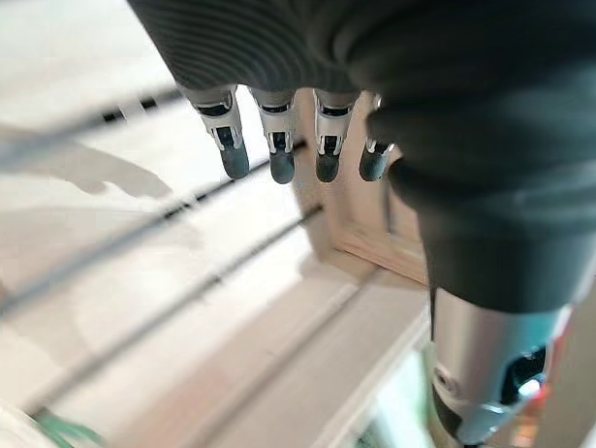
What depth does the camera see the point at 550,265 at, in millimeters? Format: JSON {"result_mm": 51}
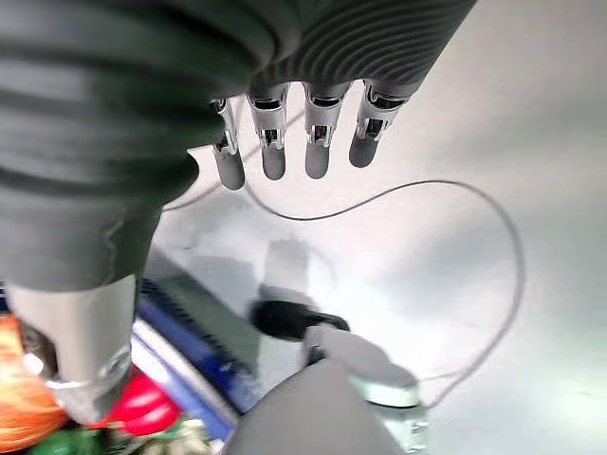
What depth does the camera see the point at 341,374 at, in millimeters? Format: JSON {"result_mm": 218}
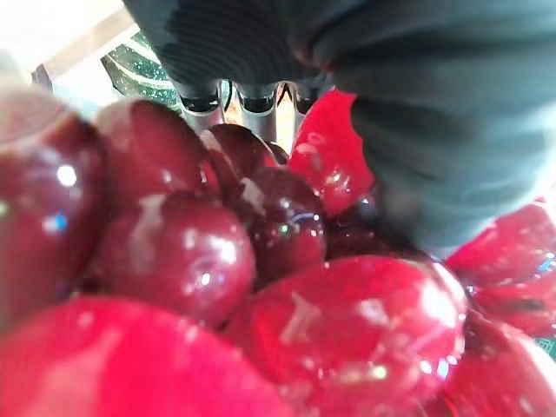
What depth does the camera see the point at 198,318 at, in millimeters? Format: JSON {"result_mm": 66}
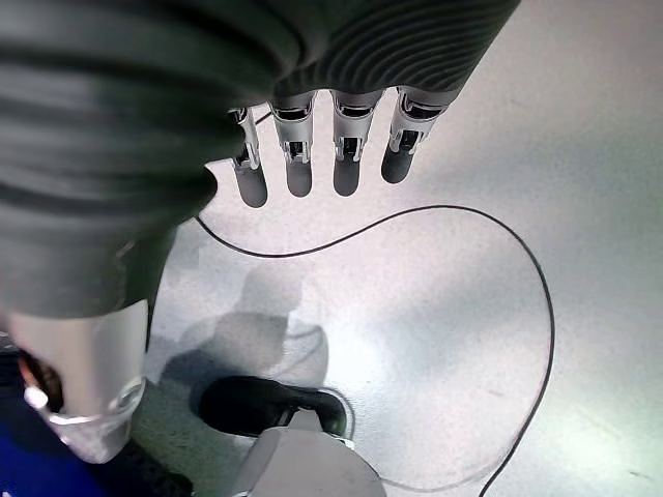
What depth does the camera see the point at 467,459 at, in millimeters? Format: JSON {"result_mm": 505}
